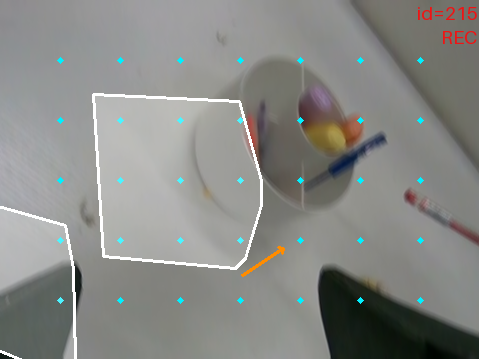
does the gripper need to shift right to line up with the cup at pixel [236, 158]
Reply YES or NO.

YES

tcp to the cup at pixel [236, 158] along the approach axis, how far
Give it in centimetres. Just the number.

17.4

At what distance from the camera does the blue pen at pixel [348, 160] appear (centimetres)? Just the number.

38.4

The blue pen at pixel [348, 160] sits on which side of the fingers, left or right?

right

